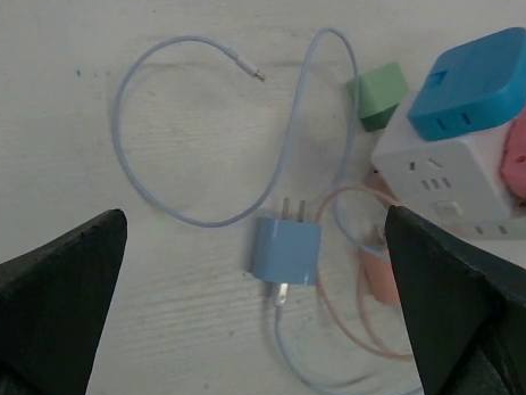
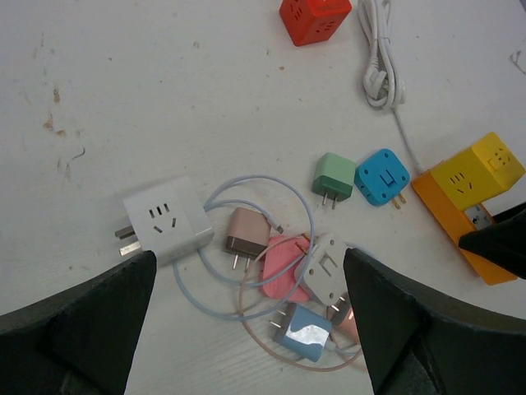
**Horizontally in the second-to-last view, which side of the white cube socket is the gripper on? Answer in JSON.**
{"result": "left"}

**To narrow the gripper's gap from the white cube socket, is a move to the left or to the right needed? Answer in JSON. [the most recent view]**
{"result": "left"}

